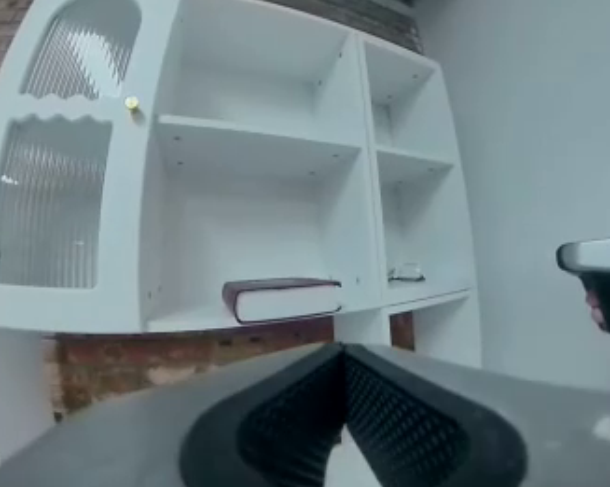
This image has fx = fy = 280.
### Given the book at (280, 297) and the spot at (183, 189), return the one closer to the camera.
That's the book at (280, 297).

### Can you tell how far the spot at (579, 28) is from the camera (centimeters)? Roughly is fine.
44 cm.

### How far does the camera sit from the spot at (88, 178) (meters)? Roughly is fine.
0.35 m, roughly.

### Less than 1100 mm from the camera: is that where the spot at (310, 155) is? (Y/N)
Y

